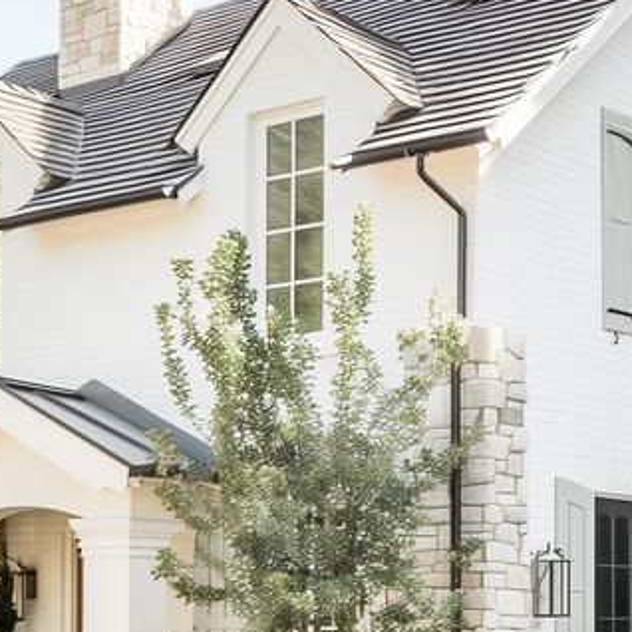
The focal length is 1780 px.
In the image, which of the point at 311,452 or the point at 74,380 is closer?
the point at 311,452

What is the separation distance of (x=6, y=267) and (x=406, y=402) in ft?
18.0

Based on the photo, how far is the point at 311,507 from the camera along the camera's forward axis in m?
9.83

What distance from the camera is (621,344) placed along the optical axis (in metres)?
12.8

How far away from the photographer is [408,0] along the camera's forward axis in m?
14.6

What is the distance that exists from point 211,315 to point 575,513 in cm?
330

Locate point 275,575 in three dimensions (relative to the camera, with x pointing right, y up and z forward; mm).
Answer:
(-220, -1402, 9618)

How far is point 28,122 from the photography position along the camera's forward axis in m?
15.0

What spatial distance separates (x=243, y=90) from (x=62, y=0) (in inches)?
183

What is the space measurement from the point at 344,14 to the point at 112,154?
2.18 m

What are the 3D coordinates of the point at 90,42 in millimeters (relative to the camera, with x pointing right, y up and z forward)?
(-2116, 2563, 16807)

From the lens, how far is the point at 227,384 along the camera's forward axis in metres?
10.00

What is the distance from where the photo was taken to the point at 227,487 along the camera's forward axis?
10.1 m

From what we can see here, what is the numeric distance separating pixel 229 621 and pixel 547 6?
16.2ft

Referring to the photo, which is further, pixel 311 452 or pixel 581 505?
pixel 581 505

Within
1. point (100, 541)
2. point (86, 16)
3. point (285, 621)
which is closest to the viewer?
point (285, 621)

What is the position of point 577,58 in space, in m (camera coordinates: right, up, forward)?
(1.78, 1.75, 12.12)

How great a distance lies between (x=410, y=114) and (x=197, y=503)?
319 centimetres

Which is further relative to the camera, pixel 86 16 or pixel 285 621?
pixel 86 16

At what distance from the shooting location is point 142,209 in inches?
531

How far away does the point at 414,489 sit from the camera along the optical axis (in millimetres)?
10008

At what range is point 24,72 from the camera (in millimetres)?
19062

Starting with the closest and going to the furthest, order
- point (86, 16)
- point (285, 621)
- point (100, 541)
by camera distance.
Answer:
point (285, 621) < point (100, 541) < point (86, 16)
